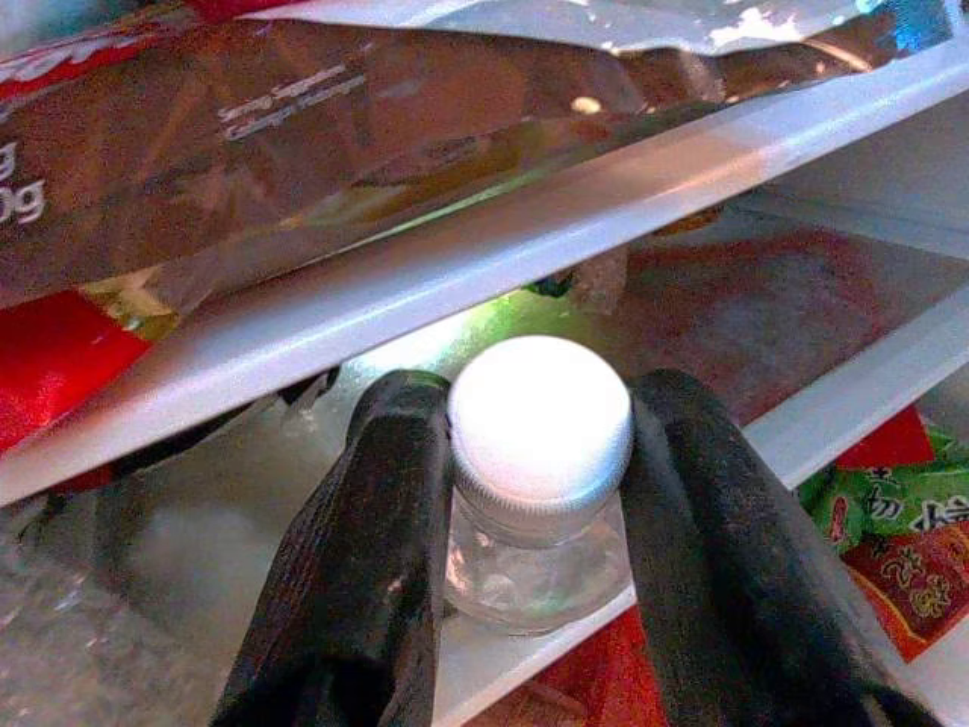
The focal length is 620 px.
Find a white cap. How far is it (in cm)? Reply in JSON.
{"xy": [539, 415], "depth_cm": 8.7}
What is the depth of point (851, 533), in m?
0.384
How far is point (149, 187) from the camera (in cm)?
9.1
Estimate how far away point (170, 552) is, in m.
0.338
